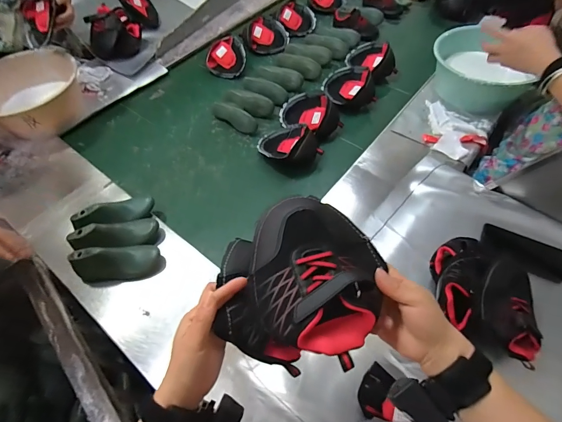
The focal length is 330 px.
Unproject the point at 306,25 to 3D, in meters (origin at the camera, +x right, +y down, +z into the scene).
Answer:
(0.101, -0.751, 1.316)

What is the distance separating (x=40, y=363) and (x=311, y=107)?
3.261 ft

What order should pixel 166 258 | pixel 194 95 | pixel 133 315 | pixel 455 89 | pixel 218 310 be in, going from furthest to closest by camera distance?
pixel 194 95, pixel 455 89, pixel 166 258, pixel 133 315, pixel 218 310

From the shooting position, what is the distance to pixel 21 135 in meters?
0.955

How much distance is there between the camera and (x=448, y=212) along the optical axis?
30.65 inches

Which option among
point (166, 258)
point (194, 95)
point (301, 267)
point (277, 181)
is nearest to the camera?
point (301, 267)

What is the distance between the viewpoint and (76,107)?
3.296 feet

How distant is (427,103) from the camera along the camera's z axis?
3.326ft

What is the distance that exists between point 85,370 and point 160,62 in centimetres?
102.9

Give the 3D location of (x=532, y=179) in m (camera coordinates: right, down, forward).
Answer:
(0.555, -0.069, 0.718)

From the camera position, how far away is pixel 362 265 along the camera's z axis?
364 mm

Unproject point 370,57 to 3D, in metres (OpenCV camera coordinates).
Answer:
(0.312, -0.533, 1.134)

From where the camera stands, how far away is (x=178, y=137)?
1.013 metres

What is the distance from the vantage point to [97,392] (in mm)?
554

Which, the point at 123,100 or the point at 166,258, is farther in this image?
the point at 123,100

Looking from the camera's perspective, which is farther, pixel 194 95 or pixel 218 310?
pixel 194 95

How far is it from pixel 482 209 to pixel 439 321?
540 mm

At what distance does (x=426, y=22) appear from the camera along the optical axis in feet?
4.542

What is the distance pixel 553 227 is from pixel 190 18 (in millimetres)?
1311

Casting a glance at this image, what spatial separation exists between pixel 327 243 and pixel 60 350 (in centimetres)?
54.5

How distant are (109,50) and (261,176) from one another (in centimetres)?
73.8

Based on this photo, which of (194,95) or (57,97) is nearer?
(57,97)

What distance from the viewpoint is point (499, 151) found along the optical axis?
893mm
